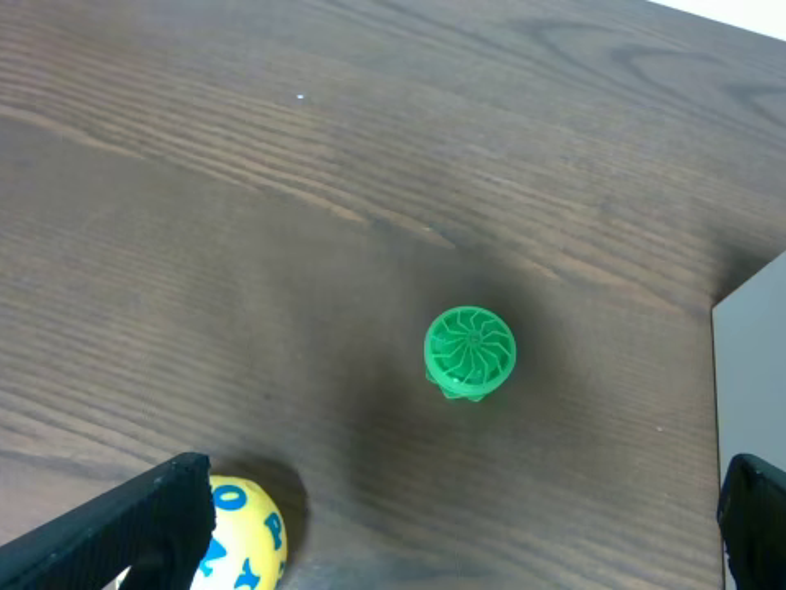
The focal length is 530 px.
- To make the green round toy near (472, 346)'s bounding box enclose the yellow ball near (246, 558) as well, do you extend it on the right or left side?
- Left.
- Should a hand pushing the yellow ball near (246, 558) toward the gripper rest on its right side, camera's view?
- No.
